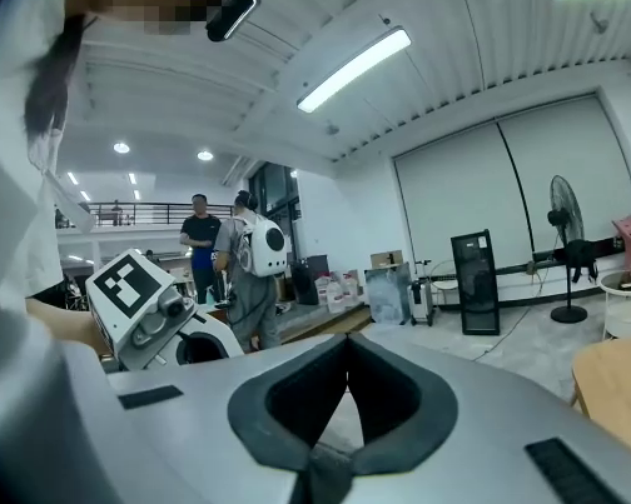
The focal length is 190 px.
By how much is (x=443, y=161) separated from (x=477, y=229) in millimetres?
1194

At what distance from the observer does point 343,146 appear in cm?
314.8

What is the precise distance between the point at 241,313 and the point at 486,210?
3224 mm

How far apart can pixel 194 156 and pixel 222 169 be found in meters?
1.390

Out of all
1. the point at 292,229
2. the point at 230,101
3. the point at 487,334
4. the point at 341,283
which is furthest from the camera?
the point at 292,229

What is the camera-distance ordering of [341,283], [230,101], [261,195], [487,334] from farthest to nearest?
[261,195] → [341,283] → [230,101] → [487,334]

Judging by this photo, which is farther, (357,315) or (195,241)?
(357,315)

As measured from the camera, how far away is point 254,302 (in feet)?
5.035

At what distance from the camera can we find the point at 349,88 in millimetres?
1774

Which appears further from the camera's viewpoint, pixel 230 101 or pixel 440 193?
pixel 440 193

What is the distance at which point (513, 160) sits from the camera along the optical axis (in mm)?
1537

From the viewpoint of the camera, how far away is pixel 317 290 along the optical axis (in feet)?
10.971

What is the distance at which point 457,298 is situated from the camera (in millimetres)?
2199

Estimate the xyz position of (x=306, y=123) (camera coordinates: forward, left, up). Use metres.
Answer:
(2.414, 0.192, 1.869)

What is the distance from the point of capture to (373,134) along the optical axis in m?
2.781

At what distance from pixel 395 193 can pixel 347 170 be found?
1.168 meters

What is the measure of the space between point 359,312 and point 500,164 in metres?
3.184

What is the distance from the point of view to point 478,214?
2049 mm

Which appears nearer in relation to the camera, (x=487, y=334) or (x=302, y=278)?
(x=487, y=334)

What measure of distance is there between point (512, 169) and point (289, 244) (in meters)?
5.457

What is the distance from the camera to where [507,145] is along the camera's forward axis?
155.4 centimetres

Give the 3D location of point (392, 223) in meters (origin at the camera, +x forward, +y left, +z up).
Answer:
(2.934, -1.280, 0.480)

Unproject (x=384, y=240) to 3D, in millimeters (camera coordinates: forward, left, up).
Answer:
(3071, -1190, 188)
